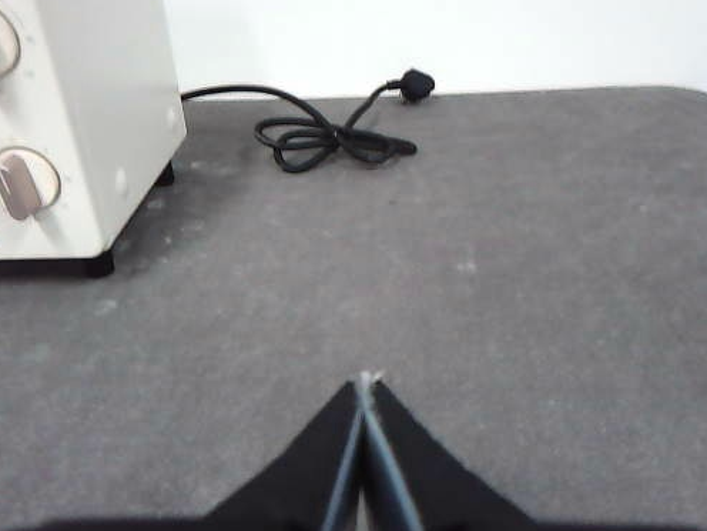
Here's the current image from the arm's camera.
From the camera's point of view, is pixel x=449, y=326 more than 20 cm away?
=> yes
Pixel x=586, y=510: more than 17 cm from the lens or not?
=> yes
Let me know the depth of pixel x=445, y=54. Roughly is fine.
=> approx. 73 cm
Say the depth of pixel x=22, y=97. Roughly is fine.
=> approx. 34 cm
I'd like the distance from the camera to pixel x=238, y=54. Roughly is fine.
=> approx. 74 cm
